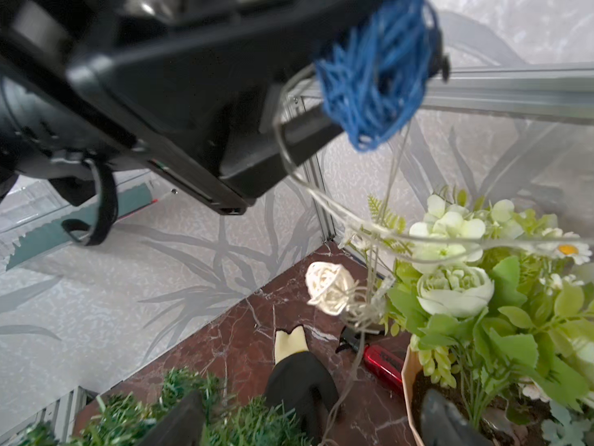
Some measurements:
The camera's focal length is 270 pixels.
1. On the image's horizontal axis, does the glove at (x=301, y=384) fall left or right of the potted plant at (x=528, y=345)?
left
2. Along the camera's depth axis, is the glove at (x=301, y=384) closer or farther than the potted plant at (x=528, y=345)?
farther
